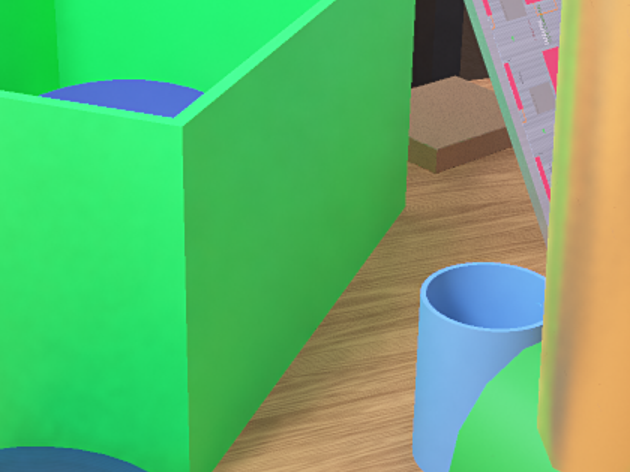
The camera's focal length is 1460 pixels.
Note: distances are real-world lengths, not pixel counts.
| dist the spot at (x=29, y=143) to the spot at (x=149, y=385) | 14.2 centimeters |
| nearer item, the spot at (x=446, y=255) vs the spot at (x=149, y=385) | the spot at (x=149, y=385) |
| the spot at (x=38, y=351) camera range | 79.7 centimeters |
